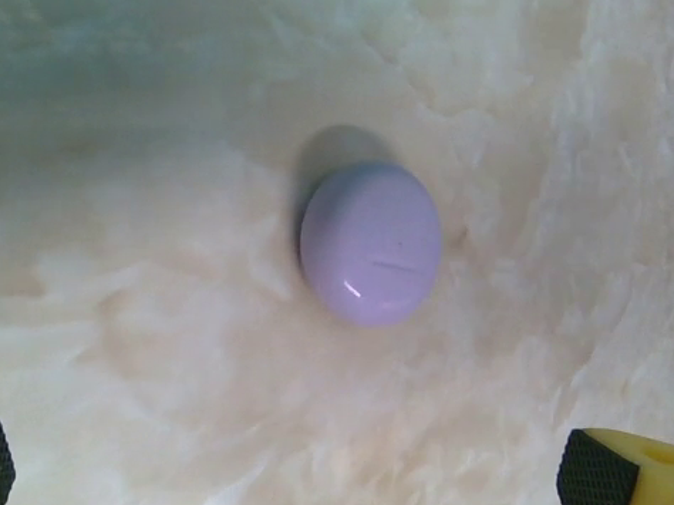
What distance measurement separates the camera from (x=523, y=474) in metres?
0.254

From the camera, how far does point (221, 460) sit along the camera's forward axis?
15.2cm

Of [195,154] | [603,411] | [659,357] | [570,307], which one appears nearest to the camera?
[195,154]

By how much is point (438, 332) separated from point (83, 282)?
13.1 cm

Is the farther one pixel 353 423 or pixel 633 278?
pixel 633 278

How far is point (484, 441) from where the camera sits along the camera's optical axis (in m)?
0.233

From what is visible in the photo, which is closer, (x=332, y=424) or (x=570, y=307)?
(x=332, y=424)

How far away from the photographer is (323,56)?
170 millimetres

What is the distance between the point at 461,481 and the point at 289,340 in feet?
0.349

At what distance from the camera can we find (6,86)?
113 mm

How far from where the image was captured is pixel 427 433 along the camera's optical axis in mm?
209

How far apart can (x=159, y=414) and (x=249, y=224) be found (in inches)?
2.20

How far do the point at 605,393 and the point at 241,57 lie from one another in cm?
25.6

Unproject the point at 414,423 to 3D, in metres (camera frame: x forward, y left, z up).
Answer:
(0.205, -0.027, -0.061)

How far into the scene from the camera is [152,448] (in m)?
0.139

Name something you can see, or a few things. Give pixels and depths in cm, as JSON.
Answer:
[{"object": "round lilac charging case", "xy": [371, 245], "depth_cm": 15.8}]

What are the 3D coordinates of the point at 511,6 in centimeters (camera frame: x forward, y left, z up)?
(23.4, -7.1, 10.0)

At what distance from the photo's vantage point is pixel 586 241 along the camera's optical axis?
0.283 meters
